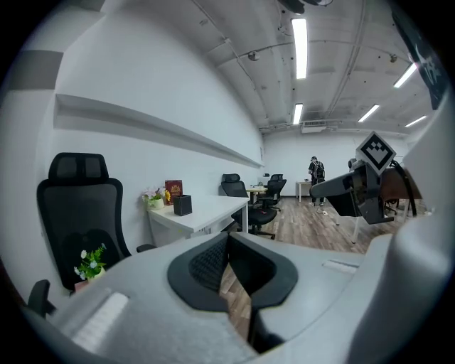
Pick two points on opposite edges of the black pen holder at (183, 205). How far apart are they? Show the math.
True size: about 11.4 cm
Edge pixels: (173, 205), (191, 205)
Size in the image = 191 - 173 = 18 px
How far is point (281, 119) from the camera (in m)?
4.050
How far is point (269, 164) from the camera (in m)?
5.015
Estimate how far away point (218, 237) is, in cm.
9.6
